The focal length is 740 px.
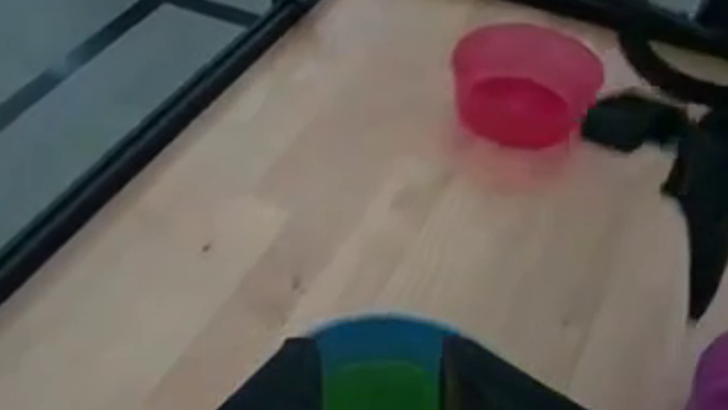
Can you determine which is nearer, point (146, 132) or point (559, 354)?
point (559, 354)

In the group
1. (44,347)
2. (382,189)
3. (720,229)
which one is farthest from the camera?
(382,189)

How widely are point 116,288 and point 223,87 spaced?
222mm

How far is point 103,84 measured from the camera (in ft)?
5.785

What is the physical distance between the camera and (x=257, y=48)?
26.00 inches

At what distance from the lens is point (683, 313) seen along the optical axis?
0.488 m

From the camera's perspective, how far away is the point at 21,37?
74.20 inches

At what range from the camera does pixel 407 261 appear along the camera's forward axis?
1.661ft

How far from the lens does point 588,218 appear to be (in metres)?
0.546

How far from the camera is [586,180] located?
57.6 cm

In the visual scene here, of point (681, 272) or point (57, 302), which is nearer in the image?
point (57, 302)

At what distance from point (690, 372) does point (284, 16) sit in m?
0.458

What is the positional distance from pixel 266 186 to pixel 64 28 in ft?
5.321

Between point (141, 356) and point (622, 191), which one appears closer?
point (141, 356)

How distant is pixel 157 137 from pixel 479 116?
0.254 metres

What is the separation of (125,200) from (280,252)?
12.5cm

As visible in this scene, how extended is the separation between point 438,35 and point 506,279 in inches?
11.66

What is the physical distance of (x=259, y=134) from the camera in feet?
1.941

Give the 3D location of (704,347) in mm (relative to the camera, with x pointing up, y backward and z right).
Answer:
(-91, -470, 214)

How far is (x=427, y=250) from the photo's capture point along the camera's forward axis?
1.688ft

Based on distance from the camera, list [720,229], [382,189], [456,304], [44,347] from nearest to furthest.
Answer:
[720,229]
[44,347]
[456,304]
[382,189]

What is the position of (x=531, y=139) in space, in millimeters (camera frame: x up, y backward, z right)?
(51, -592, 131)

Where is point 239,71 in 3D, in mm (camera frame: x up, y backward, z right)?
(116, -642, -110)
